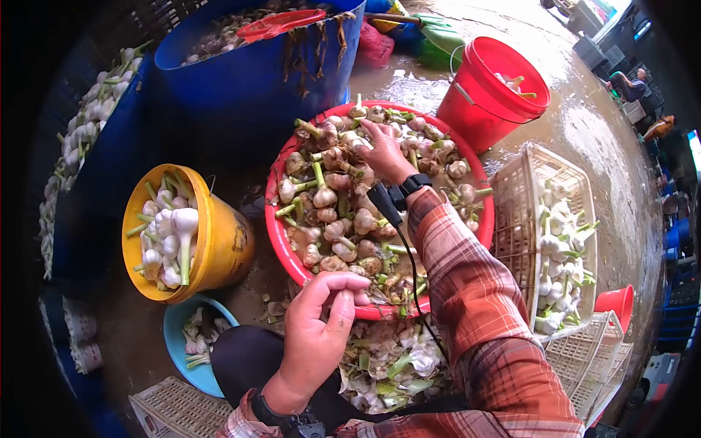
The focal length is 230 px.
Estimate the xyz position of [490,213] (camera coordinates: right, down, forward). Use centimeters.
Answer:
(33.7, -2.4, 56.5)

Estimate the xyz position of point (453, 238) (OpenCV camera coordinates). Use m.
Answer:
(0.106, 0.021, 0.271)

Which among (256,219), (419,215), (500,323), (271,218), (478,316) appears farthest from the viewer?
(256,219)

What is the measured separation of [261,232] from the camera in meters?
0.685

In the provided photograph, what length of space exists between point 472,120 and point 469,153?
13.0 cm

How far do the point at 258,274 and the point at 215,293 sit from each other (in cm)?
17.3

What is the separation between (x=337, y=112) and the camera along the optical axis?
59.6 centimetres

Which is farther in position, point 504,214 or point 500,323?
point 504,214

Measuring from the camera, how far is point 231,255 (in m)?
0.466

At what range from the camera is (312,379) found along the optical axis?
169mm

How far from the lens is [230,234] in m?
0.464

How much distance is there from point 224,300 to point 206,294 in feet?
0.239

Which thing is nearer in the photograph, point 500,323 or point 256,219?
point 500,323

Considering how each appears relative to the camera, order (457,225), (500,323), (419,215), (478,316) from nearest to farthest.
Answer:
(500,323), (478,316), (457,225), (419,215)

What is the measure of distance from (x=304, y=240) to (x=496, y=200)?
60.0 centimetres

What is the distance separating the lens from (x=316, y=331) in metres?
0.188

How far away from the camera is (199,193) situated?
344 mm

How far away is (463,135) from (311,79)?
567 millimetres

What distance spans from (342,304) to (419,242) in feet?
0.510

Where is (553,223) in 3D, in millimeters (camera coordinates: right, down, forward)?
(480, 4, 443)

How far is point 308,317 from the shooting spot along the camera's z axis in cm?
19.1

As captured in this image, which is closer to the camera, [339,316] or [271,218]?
[339,316]

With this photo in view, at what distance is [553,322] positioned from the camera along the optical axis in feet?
1.227
